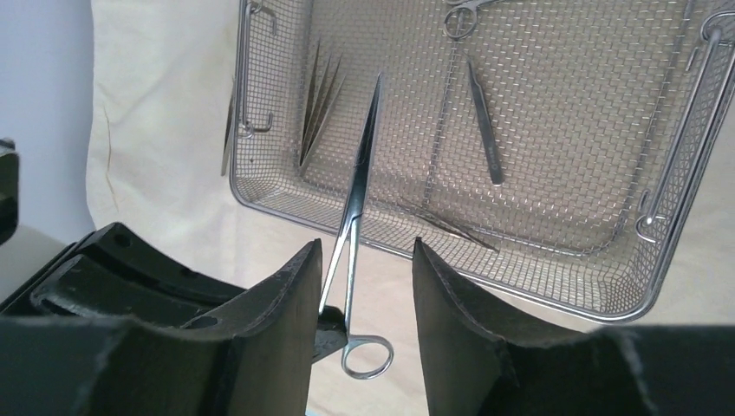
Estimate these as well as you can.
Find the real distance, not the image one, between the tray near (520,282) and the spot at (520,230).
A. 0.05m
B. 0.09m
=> A.
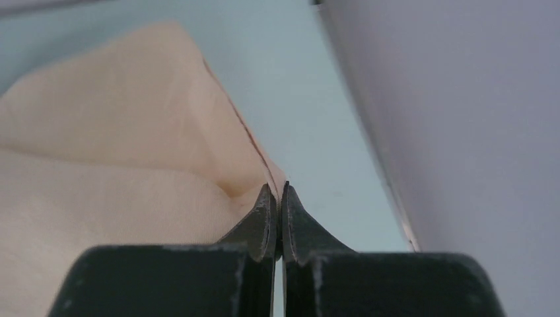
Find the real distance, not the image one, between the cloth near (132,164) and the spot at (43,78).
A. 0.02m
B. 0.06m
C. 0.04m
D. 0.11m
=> D.
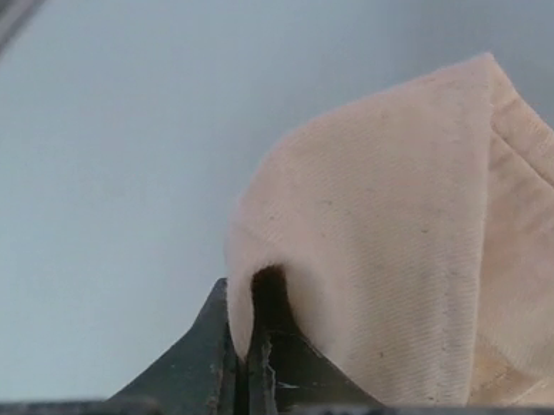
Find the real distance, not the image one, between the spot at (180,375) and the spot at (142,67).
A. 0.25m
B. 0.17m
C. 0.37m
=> A.
